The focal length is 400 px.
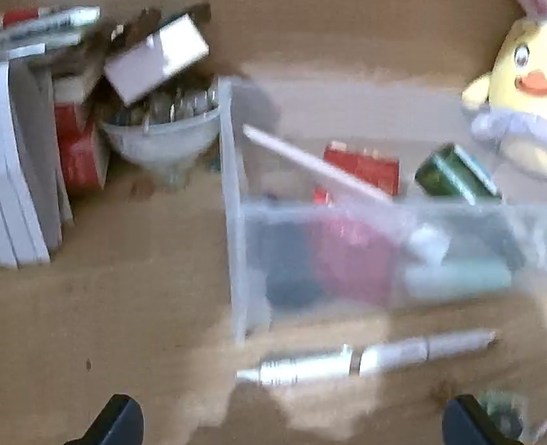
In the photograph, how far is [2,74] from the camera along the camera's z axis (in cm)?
15.6

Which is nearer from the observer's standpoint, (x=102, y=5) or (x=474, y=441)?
(x=474, y=441)

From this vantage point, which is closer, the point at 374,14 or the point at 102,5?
the point at 102,5

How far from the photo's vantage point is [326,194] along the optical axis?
0.240 m

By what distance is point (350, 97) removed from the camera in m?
0.279

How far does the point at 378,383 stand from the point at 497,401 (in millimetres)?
58

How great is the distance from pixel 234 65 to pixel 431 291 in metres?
0.268

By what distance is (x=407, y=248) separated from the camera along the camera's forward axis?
6.62 inches

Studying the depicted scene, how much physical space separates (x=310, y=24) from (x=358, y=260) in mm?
268

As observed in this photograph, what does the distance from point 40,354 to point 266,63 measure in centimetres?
30.5

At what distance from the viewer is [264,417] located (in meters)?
0.153

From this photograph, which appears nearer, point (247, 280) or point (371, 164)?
point (247, 280)

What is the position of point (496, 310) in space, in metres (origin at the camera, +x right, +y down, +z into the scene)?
(0.134, 0.049, 0.206)

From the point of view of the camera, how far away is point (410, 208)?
15.1 cm

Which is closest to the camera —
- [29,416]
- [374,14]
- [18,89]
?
[29,416]

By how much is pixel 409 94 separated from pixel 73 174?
9.98 inches

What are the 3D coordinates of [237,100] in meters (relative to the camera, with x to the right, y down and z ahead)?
(-0.026, -0.086, 0.269)

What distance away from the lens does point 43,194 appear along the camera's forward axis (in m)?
0.216

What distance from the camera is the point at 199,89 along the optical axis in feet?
0.978

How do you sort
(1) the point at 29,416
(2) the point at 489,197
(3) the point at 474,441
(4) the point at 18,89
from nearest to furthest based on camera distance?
(3) the point at 474,441
(1) the point at 29,416
(4) the point at 18,89
(2) the point at 489,197

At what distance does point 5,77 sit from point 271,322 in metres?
0.188

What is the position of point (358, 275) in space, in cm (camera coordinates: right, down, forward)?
(3.9, 2.4, 17.6)

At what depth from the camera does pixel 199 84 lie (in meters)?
0.305
